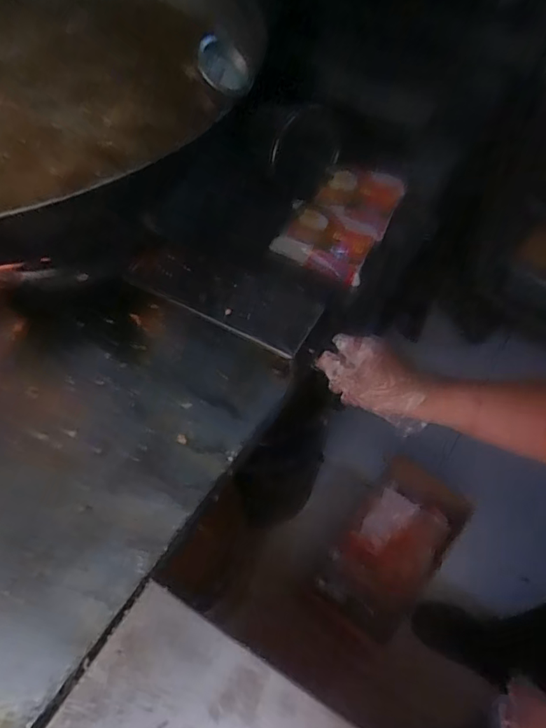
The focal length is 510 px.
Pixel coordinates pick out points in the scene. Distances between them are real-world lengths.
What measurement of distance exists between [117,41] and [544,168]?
0.965m

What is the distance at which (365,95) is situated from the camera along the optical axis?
806mm

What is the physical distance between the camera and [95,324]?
70.7 cm

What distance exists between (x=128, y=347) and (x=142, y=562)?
28.7 centimetres

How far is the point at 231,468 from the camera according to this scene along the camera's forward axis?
59.2cm

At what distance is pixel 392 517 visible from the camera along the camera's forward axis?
4.239 feet

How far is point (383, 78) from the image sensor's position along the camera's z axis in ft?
2.496

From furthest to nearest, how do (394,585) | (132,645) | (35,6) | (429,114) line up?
(394,585) > (429,114) > (35,6) > (132,645)

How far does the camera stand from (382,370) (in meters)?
0.576

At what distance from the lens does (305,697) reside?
17.68 inches

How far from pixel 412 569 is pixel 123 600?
93.2 centimetres

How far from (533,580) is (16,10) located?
4.977 feet

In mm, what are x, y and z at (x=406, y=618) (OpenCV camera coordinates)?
(321, 612, 1226)

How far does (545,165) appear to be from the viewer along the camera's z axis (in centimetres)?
114.9

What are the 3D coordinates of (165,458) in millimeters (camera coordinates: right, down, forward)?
(-124, 109, 589)

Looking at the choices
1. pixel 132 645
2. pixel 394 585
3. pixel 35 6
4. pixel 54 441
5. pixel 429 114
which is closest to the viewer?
pixel 132 645

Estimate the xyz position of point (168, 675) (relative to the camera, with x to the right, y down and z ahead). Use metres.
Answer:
(-0.094, 0.281, 0.459)

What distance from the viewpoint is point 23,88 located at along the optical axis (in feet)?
1.751

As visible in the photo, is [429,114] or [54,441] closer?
[54,441]

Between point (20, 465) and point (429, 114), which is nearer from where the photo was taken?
point (20, 465)

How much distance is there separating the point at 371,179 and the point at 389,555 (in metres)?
0.903

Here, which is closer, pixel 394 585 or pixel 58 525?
pixel 58 525

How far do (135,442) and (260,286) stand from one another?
0.822ft
